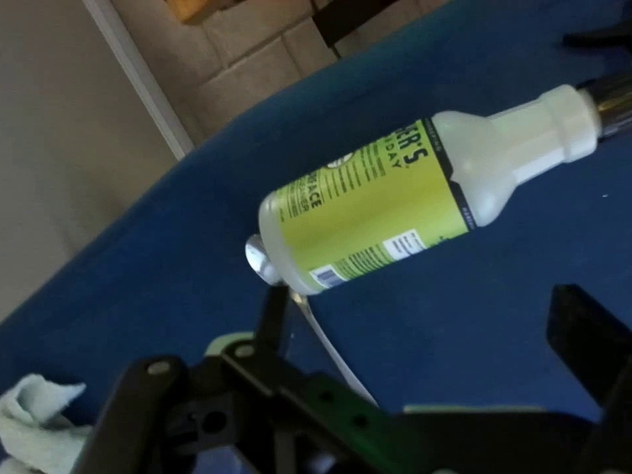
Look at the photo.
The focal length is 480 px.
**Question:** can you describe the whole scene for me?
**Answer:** a white bottle with a yellow-green label lies on its side on a dark blue surface, with a metal spoon partly tucked under it. black gripper parts fill the bottom of the view, and a pale cloth sits at the lower left. beyond the blue surface there's a tiled floor and a plain wall.

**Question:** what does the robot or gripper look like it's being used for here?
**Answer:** it seems to be working with household items on a blue surface, maybe picking up or tidying them, though the exact task isn't clear.

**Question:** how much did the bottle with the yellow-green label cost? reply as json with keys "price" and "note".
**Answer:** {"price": null, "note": "can't tell the price from the photo"}

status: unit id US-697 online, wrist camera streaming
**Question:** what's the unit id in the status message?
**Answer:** the unit id is US-697.

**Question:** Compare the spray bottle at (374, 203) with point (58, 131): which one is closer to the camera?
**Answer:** the spray bottle at (374, 203)

